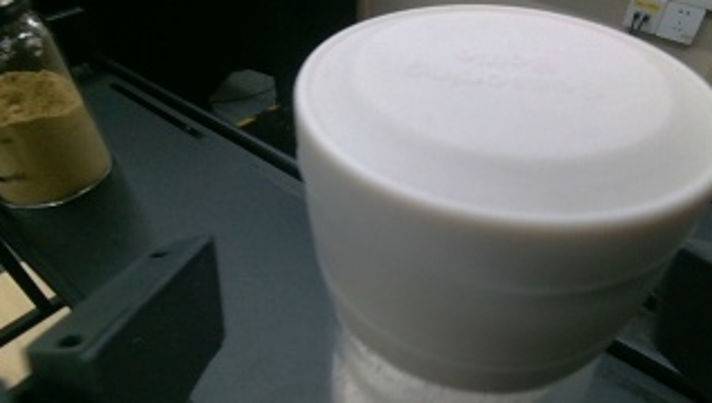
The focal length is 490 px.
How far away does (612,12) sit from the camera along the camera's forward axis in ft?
5.303

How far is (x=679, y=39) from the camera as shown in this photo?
1480 mm

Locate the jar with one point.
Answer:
(513,180)

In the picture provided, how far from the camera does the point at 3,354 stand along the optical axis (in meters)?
0.530

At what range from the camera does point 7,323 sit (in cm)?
56.9

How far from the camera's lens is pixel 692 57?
1511mm
